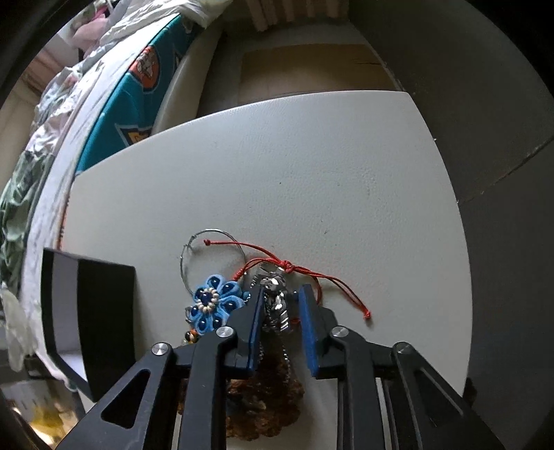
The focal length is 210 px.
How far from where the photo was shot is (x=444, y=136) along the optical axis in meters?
0.466

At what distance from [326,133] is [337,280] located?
107 mm

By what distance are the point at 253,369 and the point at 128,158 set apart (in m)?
0.238

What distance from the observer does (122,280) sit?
137 mm

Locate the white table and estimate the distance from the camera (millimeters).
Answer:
(277, 173), 145 millimeters

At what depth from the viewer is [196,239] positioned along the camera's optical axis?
14.6cm

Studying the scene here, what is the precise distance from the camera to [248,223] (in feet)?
0.464

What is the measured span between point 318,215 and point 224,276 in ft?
0.242

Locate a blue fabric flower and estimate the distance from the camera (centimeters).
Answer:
(211, 301), 11.5 centimeters

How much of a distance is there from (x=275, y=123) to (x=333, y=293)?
13.5cm

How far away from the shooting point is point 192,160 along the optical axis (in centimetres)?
16.1

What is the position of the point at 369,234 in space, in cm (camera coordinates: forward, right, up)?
(12.6, 5.6, 0.2)

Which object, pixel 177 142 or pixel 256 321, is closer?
pixel 256 321

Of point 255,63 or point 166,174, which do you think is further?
point 255,63

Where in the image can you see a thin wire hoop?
[182,264]

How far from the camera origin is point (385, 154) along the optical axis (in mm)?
133

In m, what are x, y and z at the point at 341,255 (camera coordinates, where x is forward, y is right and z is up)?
(0.127, 0.038, -0.011)

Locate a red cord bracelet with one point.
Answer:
(287, 267)

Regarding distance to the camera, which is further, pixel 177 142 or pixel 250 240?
pixel 177 142

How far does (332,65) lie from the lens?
711 mm

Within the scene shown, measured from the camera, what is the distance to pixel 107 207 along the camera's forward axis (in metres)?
0.172

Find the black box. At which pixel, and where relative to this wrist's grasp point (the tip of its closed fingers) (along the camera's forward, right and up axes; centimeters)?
(104, 312), offset (-1.6, -13.4, -1.9)
